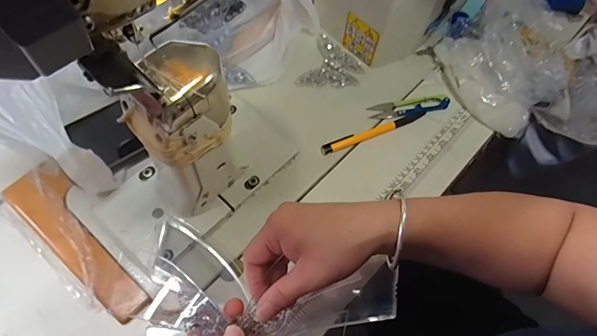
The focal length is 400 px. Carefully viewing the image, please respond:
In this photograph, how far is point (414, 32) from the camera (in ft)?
1.613

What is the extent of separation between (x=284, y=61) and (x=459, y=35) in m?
0.232

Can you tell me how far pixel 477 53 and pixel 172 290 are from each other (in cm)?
43.7

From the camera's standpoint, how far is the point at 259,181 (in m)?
0.443

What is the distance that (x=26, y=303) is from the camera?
40.3 centimetres

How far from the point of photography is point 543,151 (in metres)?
0.542

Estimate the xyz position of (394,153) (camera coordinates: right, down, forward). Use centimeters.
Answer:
(12.2, -1.8, 49.1)

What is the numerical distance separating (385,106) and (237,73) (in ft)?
0.614

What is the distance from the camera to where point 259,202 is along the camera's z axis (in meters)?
0.436

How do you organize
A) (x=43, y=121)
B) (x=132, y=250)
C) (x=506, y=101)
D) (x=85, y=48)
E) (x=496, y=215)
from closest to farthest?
(x=85, y=48) → (x=496, y=215) → (x=43, y=121) → (x=132, y=250) → (x=506, y=101)

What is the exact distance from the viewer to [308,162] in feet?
1.496

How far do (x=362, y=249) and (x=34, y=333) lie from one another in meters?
0.322

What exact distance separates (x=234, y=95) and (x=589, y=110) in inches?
19.59

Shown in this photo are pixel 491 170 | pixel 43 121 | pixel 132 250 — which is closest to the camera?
pixel 43 121

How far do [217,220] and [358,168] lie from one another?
20.5 centimetres

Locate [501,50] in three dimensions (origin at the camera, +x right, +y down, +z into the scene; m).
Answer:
(0.228, -0.133, 0.427)

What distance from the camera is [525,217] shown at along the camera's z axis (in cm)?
32.6

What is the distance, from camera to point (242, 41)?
0.512 m

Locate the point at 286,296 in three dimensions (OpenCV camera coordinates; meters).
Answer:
(-0.008, 0.096, 0.297)

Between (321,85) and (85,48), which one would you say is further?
(321,85)

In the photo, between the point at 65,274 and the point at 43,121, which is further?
the point at 65,274

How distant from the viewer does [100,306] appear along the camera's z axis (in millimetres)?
390

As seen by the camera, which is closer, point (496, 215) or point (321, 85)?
point (496, 215)
